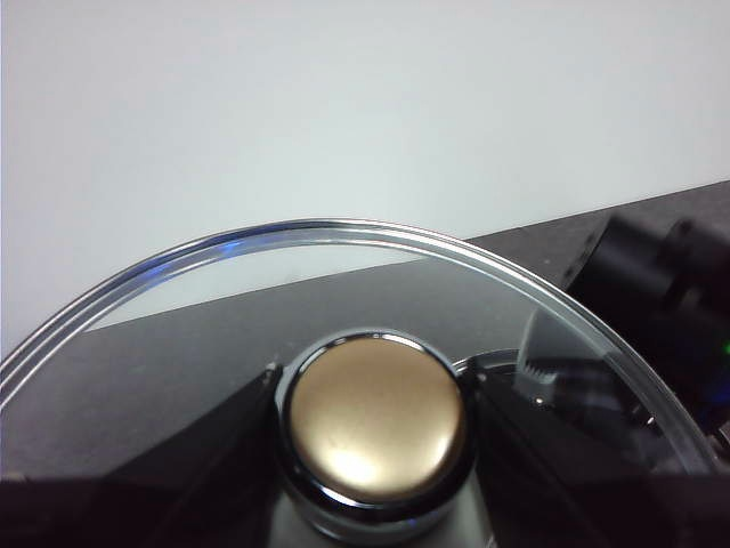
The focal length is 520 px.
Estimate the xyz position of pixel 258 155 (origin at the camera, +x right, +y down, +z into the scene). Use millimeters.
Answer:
(-163, -168, 734)

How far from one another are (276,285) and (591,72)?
0.600 meters

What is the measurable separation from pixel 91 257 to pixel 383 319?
434 mm

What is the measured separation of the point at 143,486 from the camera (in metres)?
0.064

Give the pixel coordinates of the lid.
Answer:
(343, 244)

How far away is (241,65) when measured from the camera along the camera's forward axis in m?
0.669

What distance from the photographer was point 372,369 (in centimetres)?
10.9

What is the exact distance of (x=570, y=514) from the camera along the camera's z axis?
72mm

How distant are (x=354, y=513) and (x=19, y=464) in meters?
0.672

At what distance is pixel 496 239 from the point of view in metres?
0.908

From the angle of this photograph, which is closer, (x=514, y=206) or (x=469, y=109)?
(x=469, y=109)

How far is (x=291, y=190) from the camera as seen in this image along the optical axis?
77.2 centimetres

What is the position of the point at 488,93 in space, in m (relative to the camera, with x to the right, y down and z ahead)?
(0.170, -0.268, 0.766)

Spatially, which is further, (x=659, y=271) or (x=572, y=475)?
(x=659, y=271)

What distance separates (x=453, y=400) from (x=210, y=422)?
4.8cm

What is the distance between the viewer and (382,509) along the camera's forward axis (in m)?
0.091

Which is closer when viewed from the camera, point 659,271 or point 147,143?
point 659,271

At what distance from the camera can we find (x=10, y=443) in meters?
0.627
